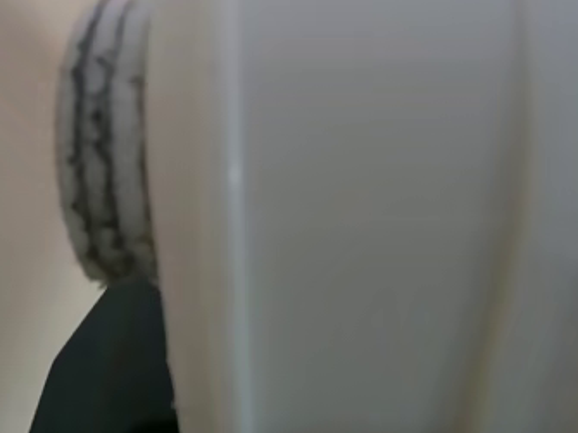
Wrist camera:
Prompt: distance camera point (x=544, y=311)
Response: approximately 5.8 cm

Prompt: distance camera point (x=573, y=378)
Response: approximately 6.1 cm

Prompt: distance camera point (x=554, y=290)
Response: approximately 5.7 cm

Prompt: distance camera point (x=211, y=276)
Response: approximately 5.4 cm

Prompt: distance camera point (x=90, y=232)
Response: approximately 5.6 cm

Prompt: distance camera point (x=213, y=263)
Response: approximately 5.3 cm

